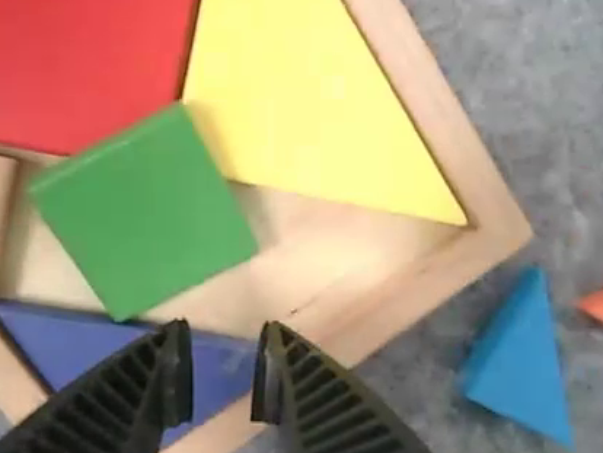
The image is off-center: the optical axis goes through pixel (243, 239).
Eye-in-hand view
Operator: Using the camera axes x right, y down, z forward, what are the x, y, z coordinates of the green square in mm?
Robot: (-20, -6, 136)
